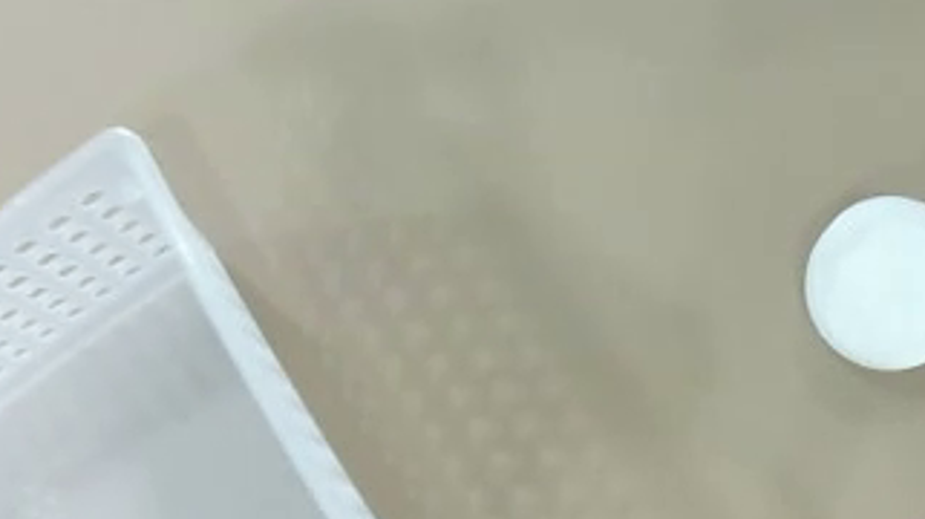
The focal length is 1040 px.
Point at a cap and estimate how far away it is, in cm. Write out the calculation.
Position in the image: (891, 281)
Edges: (890, 197), (890, 370)
Size in pixels = 370 - 197 = 173 px
True size ~ 5.4 cm
Distance from the camera = focal length * true size / size in pixels = 1040 * 5.4 / 173 = 32.5 cm
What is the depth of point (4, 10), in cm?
33.9
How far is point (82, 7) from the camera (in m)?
0.340
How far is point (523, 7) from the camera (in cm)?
34.1
